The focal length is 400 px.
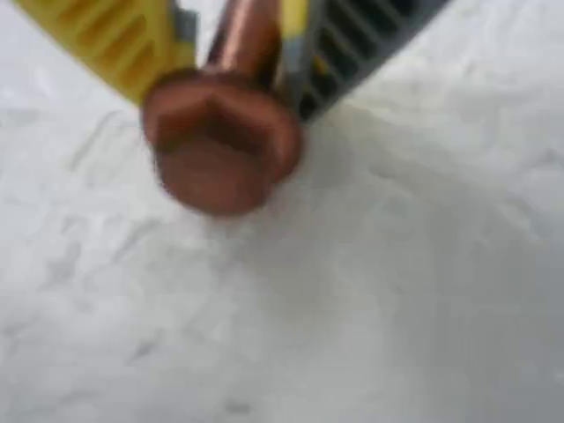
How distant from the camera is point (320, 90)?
3.42 inches

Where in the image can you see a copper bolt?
(221, 145)
